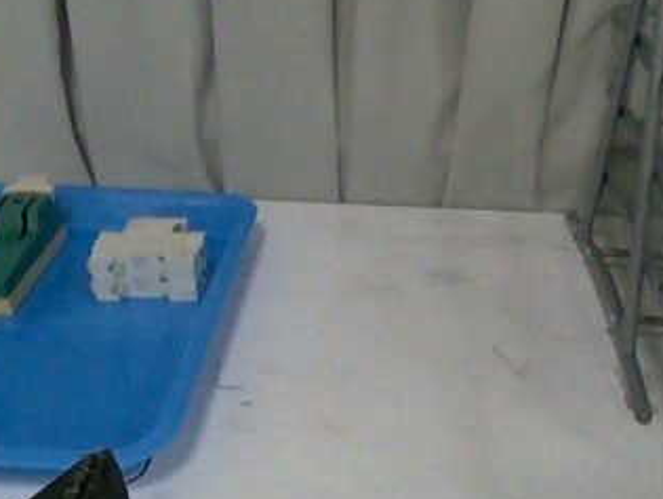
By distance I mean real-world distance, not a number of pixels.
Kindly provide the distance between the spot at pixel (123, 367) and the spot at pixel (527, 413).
25.7 centimeters or so.

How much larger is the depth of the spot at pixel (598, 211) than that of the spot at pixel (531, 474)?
Approximately 25.5 centimeters.

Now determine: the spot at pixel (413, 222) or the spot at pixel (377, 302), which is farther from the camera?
The spot at pixel (413, 222) sits farther back.

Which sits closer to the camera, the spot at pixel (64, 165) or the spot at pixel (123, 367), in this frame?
The spot at pixel (123, 367) is closer.

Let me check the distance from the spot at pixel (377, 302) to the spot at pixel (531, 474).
Close to 19.5 centimeters.

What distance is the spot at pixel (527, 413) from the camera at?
It's roughly 50.5 centimeters from the lens.

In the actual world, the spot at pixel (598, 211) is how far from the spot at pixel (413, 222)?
Somewhere around 16.0 centimeters.

